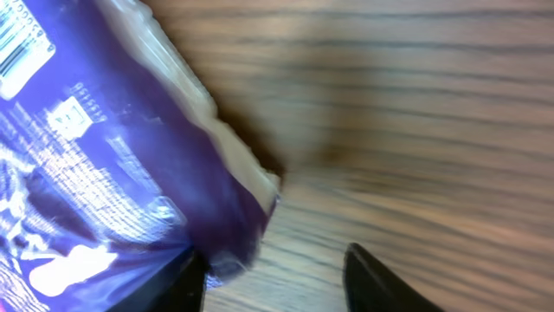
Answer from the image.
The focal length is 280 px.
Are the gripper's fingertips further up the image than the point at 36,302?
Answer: yes
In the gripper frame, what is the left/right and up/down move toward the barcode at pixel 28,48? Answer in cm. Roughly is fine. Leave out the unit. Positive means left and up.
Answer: [9, 6]
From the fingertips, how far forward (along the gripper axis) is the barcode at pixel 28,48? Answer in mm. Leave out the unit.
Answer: 31
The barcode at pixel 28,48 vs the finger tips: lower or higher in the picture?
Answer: higher
